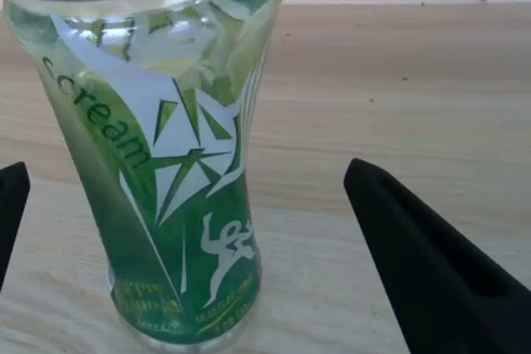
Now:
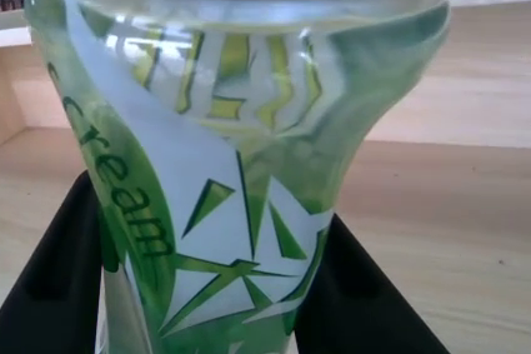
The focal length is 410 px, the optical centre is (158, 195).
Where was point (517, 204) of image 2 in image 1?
[394, 52]
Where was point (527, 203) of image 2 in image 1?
[402, 51]
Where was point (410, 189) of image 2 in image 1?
[300, 46]
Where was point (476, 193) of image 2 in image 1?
[359, 45]
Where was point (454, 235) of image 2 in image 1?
[335, 82]
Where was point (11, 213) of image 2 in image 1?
out of view
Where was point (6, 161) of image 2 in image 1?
out of view
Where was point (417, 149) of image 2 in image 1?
[311, 10]
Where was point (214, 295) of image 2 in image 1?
moved
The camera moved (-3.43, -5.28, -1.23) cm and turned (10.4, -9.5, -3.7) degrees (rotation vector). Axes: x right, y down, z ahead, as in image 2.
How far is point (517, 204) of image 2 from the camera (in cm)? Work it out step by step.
Match in image 1: (394, 52)
Lens distortion: small
With the camera's turn undone = (394, 52) rotated by (-10.4, 9.5, 3.7) degrees = (489, 138)
Parallax in y = 138 − 204 = -66 px
Pixels from centre = 138 − 195 = -57 px
Depth = (focal length × move down − pixels from centre × move ahead) / parallax = (410 × (-5.28) − (-57) × (-1.23)) / (-66) = (-2164.8 − 70.11) / (-66) = -2234.91 / (-66) = 33.9 cm
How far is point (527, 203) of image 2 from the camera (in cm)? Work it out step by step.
Match in image 1: (402, 51)
Lens distortion: small
With the camera's turn undone = (402, 51) rotated by (-10.4, 9.5, 3.7) degrees = (498, 137)
Parallax in y = 137 − 203 = -66 px
Pixels from centre = 137 − 195 = -58 px
Depth = (focal length × move down − pixels from centre × move ahead) / parallax = (410 × (-5.28) − (-58) × (-1.23)) / (-66) = (-2164.8 − 71.34) / (-66) = -2236.14 / (-66) = 33.9 cm
